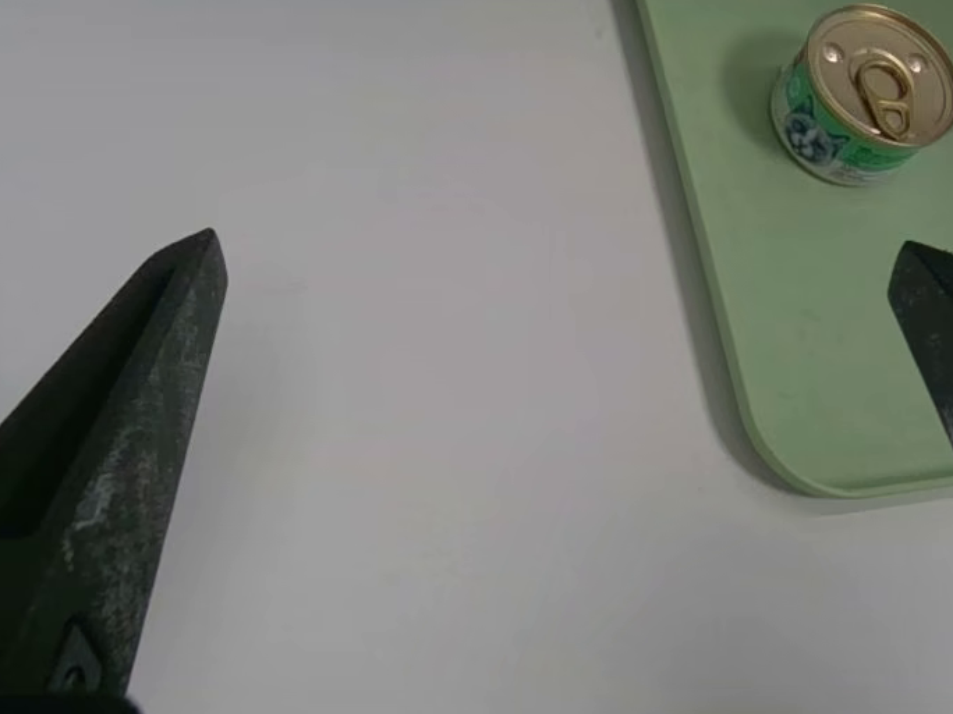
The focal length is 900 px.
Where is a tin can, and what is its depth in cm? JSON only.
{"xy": [867, 96], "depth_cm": 33.8}
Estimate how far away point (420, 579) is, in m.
0.27
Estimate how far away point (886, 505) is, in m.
0.31
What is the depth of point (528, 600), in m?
0.28
